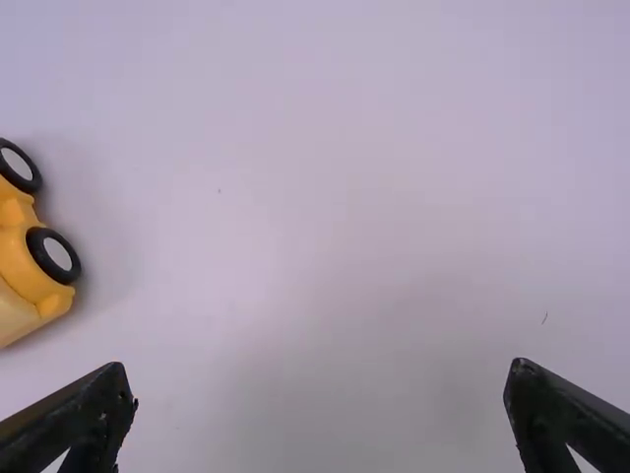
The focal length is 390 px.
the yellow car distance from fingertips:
12.6 centimetres.
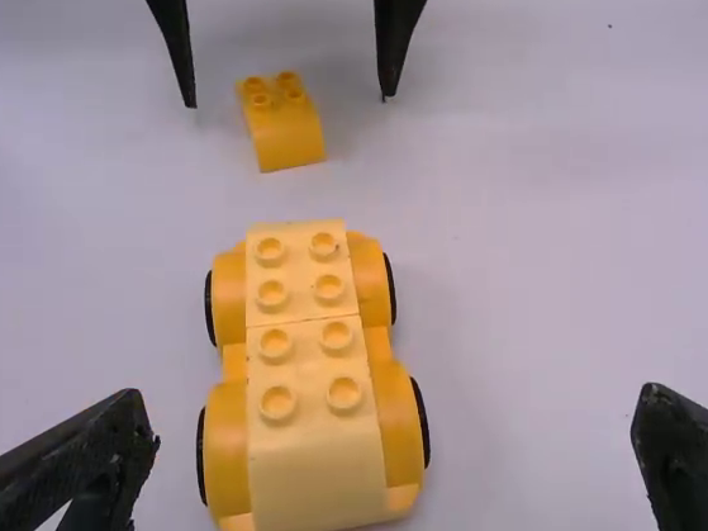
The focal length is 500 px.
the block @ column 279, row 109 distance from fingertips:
17.2 centimetres.
